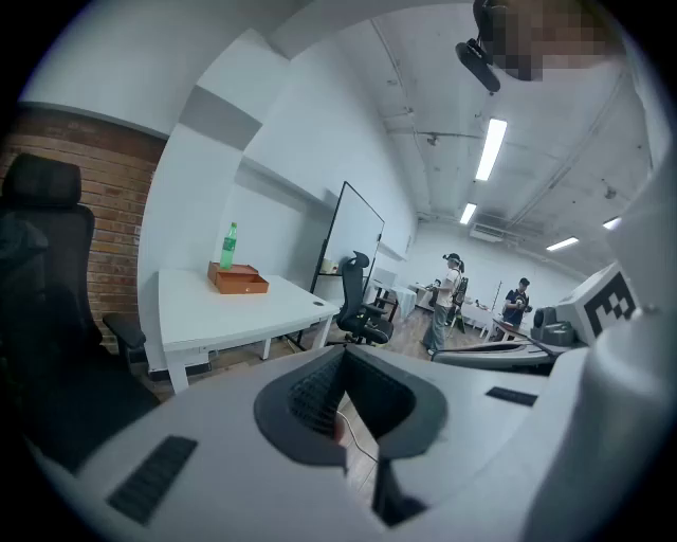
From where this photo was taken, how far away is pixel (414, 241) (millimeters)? The depth is 5061 mm.
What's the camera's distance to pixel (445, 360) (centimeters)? Its depth is about 11.5 cm.
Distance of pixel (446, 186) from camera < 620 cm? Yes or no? yes
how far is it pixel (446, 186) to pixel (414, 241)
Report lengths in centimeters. Estimated: 228.1 cm.
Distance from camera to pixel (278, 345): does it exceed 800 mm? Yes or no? yes
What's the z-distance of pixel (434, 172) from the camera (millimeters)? Pixel (434, 172) sits about 2699 mm away.
